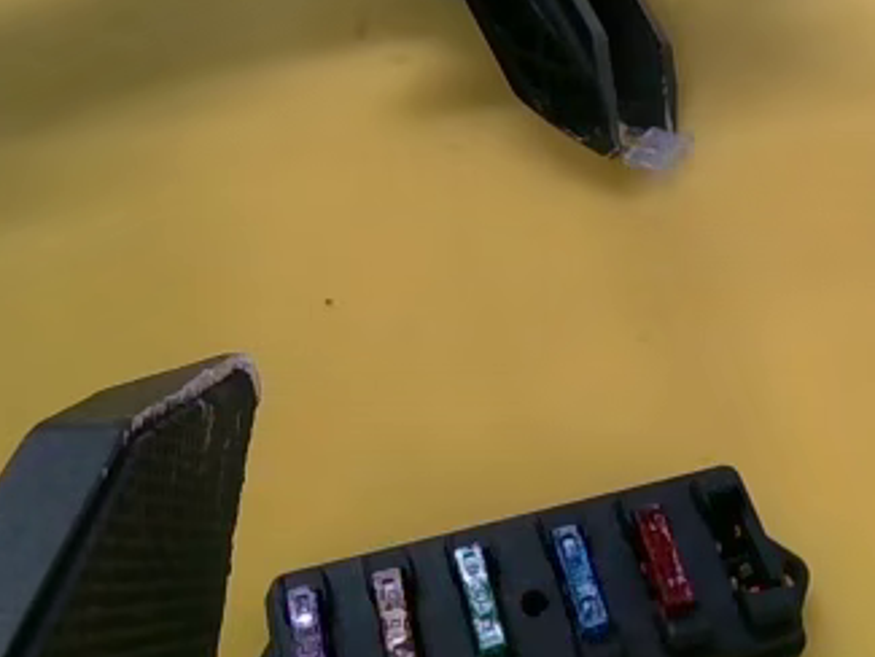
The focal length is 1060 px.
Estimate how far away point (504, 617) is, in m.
0.192
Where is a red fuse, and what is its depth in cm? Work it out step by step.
Position in the image: (663, 566)
Endpoints: (643, 511), (681, 614)
Span in the image = √((681 − 643)² + (614 − 511)²) = 110 px
Real span ≈ 2.1 cm
Depth = focal length × real span ÷ span in the image = 1060 × 2.1 ÷ 110 = 20.2 cm
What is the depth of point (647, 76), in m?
0.291
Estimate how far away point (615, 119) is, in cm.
27.8
